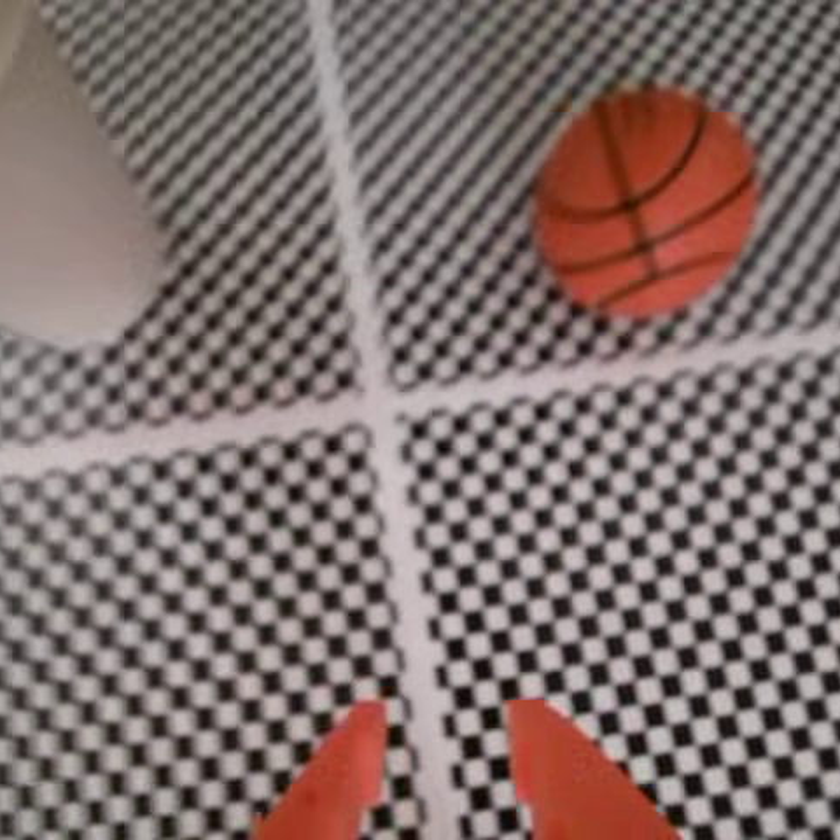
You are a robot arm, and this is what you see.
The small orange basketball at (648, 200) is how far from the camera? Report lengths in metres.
About 0.143 metres from the camera.
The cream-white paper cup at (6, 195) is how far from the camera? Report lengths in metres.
About 0.123 metres from the camera.
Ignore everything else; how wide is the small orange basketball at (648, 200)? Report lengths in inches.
2.1 inches
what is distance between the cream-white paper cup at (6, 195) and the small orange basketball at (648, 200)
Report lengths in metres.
Looks like 0.138 metres.
